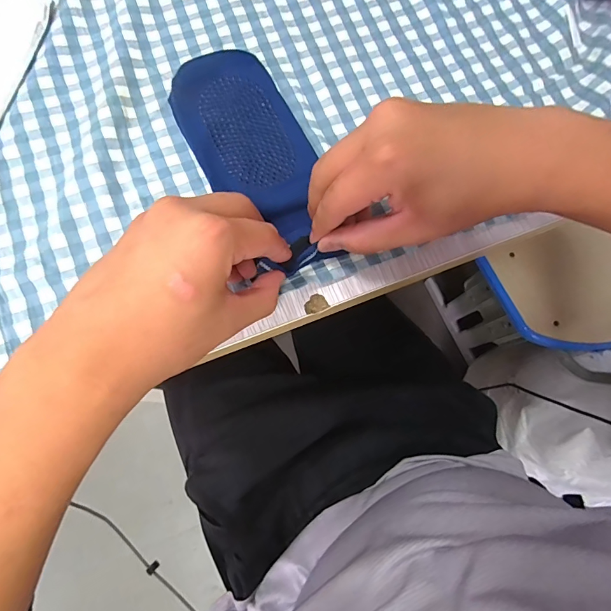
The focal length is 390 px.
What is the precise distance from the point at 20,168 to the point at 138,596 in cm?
102.1

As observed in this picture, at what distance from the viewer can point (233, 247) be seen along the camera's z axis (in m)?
0.194

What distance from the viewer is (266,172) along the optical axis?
0.300 meters

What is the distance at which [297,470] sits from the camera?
441 mm

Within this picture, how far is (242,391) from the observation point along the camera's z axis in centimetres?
46.6

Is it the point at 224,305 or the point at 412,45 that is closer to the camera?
the point at 224,305

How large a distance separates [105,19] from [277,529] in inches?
20.63

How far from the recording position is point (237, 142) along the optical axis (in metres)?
0.306

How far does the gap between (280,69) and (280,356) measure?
1.210 ft

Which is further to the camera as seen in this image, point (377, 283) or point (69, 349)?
point (377, 283)

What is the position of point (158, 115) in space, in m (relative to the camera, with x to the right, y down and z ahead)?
(-0.120, -0.156, 0.316)

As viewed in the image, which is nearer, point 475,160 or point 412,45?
point 475,160

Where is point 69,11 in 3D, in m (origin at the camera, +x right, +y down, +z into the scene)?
(-0.202, -0.251, 0.330)

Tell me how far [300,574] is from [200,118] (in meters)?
0.420

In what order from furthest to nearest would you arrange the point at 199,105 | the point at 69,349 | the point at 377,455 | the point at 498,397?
the point at 498,397 > the point at 377,455 > the point at 199,105 > the point at 69,349

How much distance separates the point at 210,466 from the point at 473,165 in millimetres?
404

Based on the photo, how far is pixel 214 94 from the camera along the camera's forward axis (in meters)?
0.312

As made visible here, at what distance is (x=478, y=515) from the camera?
305 mm

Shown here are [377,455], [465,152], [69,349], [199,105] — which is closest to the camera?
[69,349]

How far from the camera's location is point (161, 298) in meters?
0.182

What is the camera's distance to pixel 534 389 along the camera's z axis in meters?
0.680

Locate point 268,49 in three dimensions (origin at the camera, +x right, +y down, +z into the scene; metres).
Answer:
(-0.032, -0.222, 0.335)

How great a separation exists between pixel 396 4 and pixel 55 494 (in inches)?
17.53
